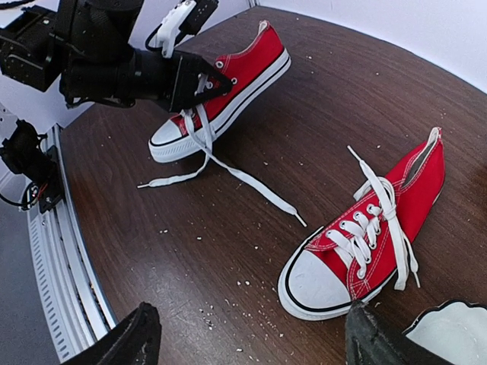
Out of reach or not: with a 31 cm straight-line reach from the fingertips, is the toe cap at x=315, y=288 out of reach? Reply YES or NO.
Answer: NO
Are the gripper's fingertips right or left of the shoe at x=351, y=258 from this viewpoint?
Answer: Left
